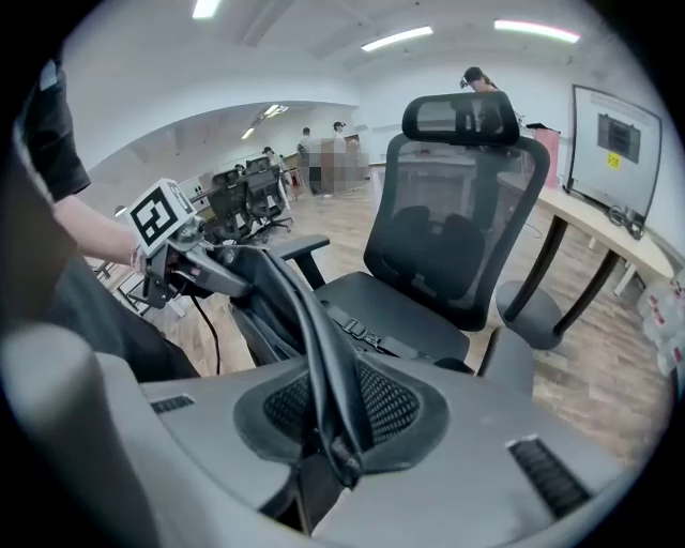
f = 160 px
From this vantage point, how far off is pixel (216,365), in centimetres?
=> 83.8 cm
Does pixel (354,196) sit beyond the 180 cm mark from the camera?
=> yep
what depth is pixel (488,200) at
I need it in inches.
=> 12.4 in
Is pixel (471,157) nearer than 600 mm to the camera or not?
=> yep
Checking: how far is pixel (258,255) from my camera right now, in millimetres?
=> 189 mm
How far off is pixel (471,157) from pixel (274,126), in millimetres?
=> 5932 mm
